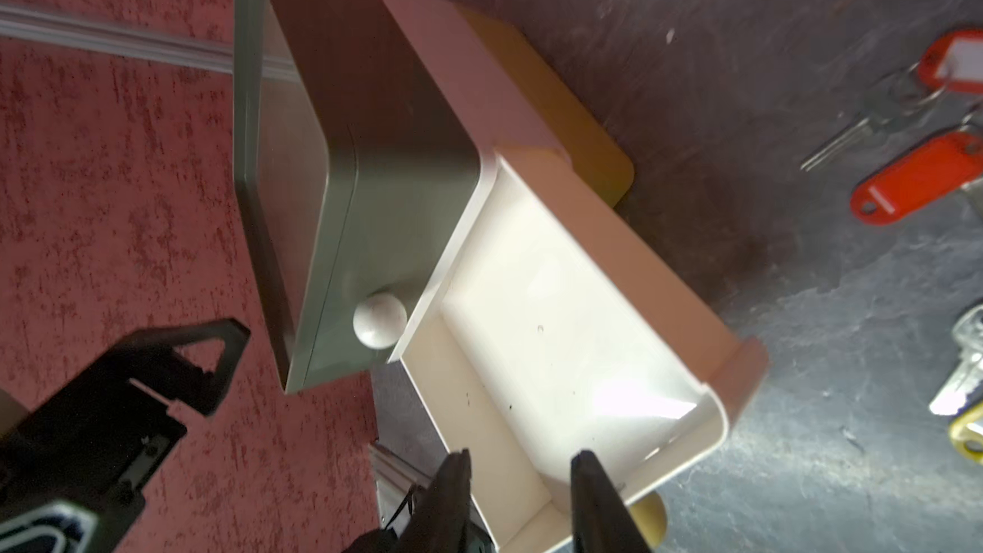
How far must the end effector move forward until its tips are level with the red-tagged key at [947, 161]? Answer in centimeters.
Approx. 10.6 cm

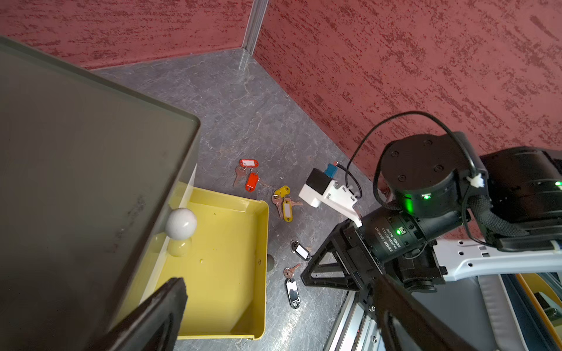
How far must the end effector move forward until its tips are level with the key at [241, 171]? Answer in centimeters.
Approx. 35.4 cm

